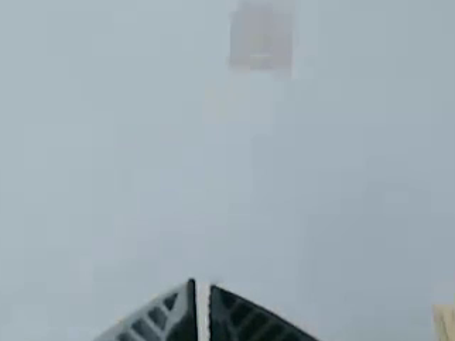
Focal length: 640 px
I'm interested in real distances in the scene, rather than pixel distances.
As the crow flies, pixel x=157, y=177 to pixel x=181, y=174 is 21 mm.
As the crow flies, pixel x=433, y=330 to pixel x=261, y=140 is 301 mm.
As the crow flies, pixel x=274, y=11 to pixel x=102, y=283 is 278 mm.
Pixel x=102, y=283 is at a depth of 555 mm.
